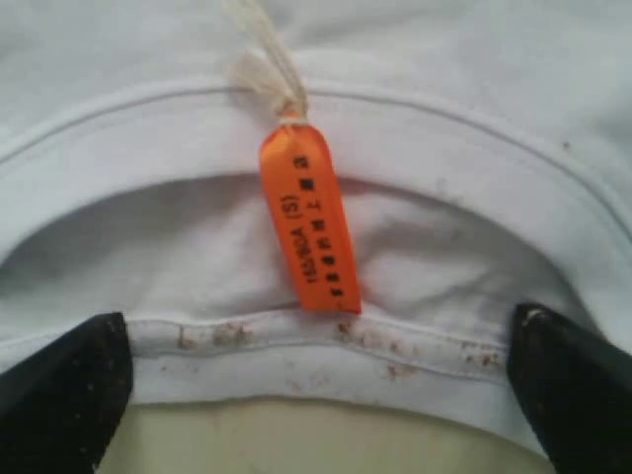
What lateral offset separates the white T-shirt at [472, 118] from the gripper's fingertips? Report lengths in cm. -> 3 to the right
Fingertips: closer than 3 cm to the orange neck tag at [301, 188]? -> No.
